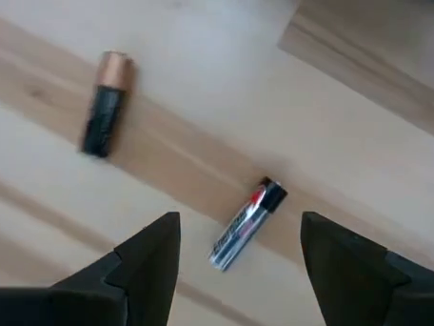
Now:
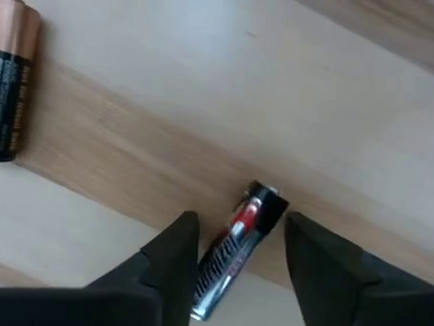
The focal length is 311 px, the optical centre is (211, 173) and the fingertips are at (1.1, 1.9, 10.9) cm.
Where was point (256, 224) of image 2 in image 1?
[263, 205]
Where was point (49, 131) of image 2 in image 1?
[130, 139]
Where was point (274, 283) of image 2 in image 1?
[275, 251]
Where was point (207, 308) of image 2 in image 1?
[226, 262]
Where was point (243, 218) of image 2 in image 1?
[258, 199]
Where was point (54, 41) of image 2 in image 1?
[141, 81]
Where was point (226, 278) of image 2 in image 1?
[240, 241]
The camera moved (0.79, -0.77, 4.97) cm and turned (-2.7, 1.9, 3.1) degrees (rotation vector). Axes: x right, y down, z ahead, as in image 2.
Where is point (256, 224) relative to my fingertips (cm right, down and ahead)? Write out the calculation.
Same point in image 1: (263, 205)
Lens distortion: small
Without the rotation = (263, 205) rotated by (2.7, -1.9, -3.1) degrees = (254, 188)
Disparity in y = 188 - 224 = -36 px
Pixels from centre = 188 - 173 = 15 px
Depth = (focal length * move down - pixels from centre * move ahead) / disparity = (311 * (-0.77) - 15 * 4.97) / (-36) = (-239.47 - 74.55) / (-36) = -314.02 / (-36) = 8.7 cm
Right of the camera = (x - centre x) * depth / focal length = (256 - 211) * 8.7 / 311 = 1.3 cm
Down from the camera = (y - centre y) * depth / focal length = (224 - 173) * 8.7 / 311 = 1.4 cm
Offset = (right, down, depth) - fingertips = (1.3, 1.4, 8.7) - (1.1, 1.9, 10.9) = (0.2, -0.5, -2.2) cm
Is that point where the fingertips would close? maybe
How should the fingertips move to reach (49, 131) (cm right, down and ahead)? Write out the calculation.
Same point in image 1: (130, 139)
Lens distortion: small
Without the rotation = (130, 139) rotated by (2.7, -1.9, -3.1) degrees = (116, 128)
Disparity in x = 116 - 49 = 67 px
Pixels from centre = 116 - 211 = -95 px
Depth = (focal length * move right - pixels from centre * move ahead) / disparity = (311 * 0.79 - (-95) * 4.97) / 67 = (245.69 - (-472.15)) / 67 = 717.84 / 67 = 10.7 cm
Right of the camera = (x - centre x) * depth / focal length = (49 - 211) * 10.7 / 311 = -5.6 cm
Down from the camera = (y - centre y) * depth / focal length = (131 - 173) * 10.7 / 311 = -1.4 cm
Offset = (right, down, depth) - fingertips = (-5.6, -1.4, 10.7) - (1.1, 1.9, 10.9) = (-6.7, -3.3, -0.2) cm
Is that point where the fingertips would close? no
